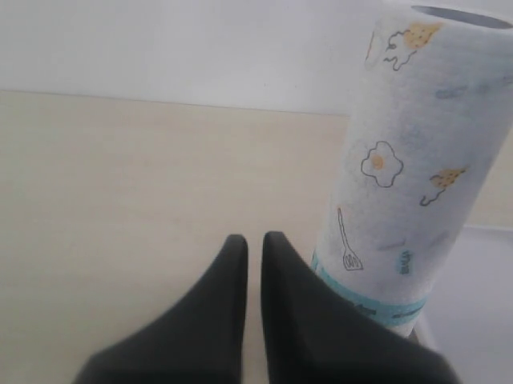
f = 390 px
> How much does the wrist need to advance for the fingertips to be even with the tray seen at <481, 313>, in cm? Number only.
17.6
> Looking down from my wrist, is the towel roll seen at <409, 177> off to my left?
No.
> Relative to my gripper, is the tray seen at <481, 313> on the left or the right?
right
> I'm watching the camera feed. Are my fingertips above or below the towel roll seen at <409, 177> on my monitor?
Below.
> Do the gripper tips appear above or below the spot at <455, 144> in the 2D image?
Below.
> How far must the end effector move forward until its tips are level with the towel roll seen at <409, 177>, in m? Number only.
0.088
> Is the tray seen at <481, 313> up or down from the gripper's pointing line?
down
